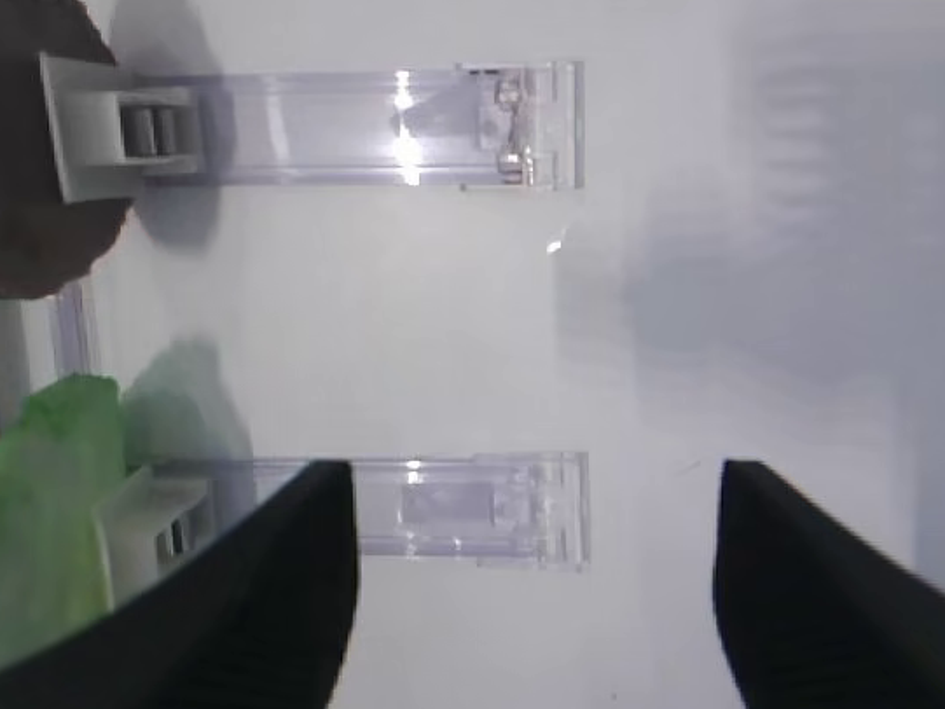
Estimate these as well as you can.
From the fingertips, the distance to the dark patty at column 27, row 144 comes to 176 mm.
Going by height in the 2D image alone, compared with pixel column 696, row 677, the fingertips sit higher.
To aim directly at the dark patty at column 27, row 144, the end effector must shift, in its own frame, up.
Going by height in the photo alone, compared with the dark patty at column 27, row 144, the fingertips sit lower.
